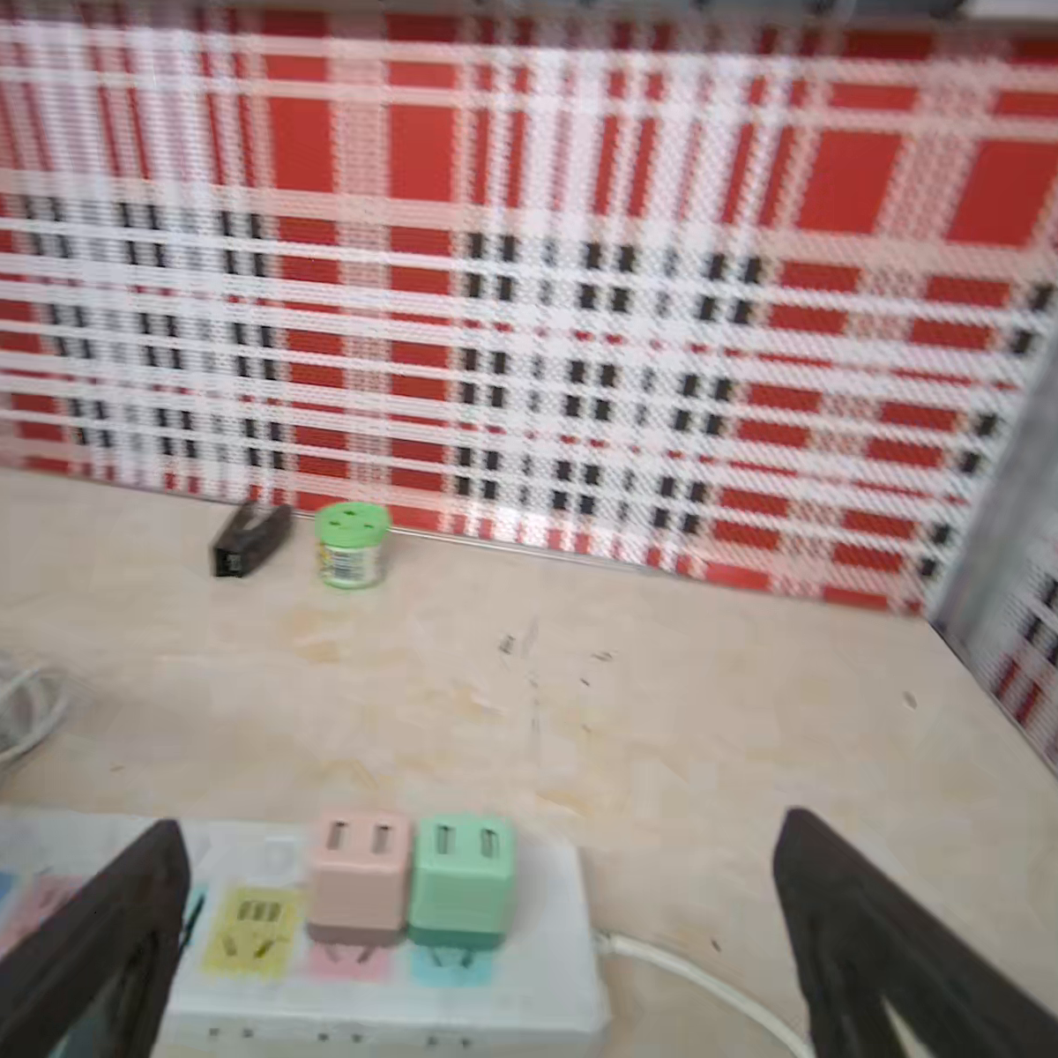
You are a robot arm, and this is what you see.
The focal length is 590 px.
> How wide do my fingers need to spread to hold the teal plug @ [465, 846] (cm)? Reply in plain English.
4.0 cm
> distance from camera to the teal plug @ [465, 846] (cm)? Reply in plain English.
Somewhere near 23.6 cm.
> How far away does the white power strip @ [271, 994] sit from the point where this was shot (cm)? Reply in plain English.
Around 22.9 cm.
